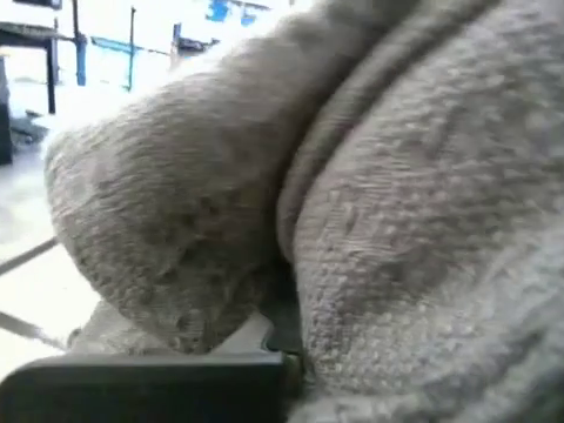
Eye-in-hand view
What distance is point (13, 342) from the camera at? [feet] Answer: 5.5 feet
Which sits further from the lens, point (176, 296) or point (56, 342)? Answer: Point (56, 342)
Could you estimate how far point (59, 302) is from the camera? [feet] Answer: 6.4 feet
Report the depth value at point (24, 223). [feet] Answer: 8.5 feet
